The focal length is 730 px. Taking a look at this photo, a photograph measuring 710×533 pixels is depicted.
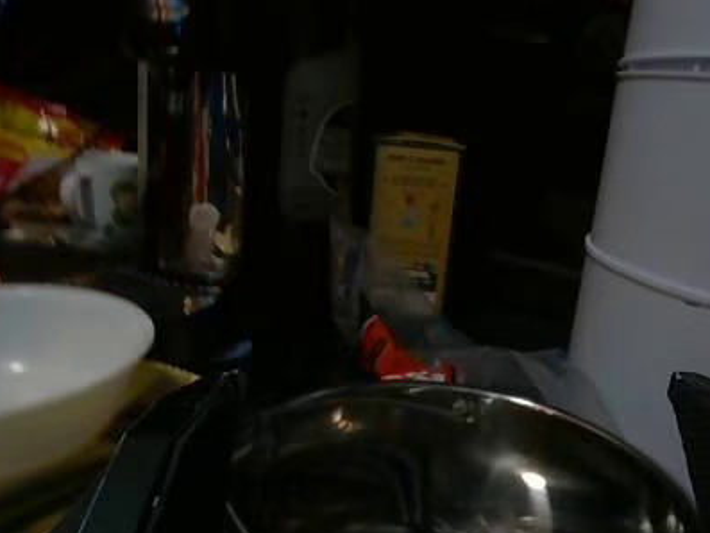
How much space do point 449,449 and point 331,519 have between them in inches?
2.04

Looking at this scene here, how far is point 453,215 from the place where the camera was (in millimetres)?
578

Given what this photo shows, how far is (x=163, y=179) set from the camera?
515 mm

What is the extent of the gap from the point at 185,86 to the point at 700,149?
12.14 inches

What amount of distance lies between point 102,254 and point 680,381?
1.958ft

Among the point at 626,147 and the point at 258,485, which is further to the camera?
the point at 626,147

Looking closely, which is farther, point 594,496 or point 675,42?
point 675,42

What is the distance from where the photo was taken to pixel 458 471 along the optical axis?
27.5 centimetres

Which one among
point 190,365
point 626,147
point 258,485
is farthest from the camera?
point 190,365

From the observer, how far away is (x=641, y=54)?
0.364m

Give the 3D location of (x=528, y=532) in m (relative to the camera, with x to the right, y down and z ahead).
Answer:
(0.064, 0.098, 0.261)

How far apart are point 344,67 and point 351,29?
2.7cm

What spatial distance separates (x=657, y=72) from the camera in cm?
34.7

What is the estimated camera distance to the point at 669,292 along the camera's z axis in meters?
0.338

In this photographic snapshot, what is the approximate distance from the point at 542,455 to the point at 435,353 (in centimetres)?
15.8

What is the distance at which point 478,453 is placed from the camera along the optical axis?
10.80 inches

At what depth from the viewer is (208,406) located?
9.4cm

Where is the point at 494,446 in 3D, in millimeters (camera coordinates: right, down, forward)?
(54, 69, 274)

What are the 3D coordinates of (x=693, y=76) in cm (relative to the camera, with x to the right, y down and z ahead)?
(15.4, -8.7, 32.2)

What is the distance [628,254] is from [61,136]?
1.853 feet

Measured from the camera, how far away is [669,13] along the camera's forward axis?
13.34 inches

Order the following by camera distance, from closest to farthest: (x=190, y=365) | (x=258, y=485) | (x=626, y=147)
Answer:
(x=258, y=485), (x=626, y=147), (x=190, y=365)
